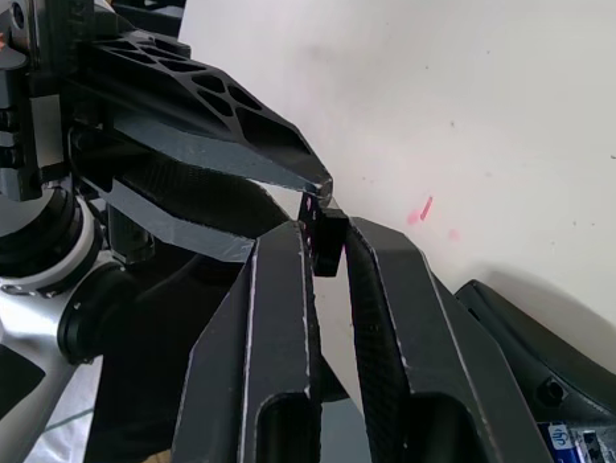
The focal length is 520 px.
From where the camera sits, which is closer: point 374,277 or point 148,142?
point 374,277

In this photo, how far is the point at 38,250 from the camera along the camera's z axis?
267 mm

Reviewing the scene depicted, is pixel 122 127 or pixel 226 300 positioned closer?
pixel 226 300

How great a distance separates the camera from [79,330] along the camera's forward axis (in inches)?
11.79

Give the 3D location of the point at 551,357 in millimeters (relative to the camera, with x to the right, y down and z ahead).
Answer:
(89, 46, 198)

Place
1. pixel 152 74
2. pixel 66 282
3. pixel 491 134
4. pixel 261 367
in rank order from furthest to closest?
pixel 66 282 > pixel 491 134 > pixel 152 74 > pixel 261 367

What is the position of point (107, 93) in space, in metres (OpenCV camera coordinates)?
(-0.050, -0.034, 0.124)

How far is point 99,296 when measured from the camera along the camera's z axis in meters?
0.30

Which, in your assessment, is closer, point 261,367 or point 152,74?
point 261,367

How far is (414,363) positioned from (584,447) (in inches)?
6.20

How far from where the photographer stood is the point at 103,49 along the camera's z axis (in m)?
0.13

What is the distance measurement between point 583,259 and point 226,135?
160 millimetres

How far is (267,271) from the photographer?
0.07m

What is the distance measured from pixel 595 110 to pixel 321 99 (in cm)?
18.8

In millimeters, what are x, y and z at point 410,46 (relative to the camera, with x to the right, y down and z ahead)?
(56, -102, 284)

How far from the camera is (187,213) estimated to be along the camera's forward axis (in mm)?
128

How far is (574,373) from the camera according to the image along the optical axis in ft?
0.63

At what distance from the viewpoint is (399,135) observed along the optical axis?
290 millimetres

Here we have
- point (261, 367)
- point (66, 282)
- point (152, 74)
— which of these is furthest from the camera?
point (66, 282)

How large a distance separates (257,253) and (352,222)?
0.071 feet

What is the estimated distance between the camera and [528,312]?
226 millimetres

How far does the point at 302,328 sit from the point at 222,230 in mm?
63
